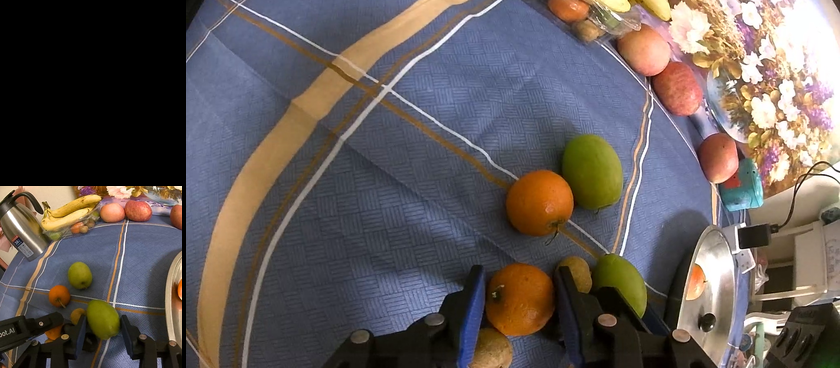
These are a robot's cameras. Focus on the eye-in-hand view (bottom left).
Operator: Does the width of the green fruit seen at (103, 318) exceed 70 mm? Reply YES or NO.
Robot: NO
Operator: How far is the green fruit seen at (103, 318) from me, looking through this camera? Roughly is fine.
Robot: 11 cm
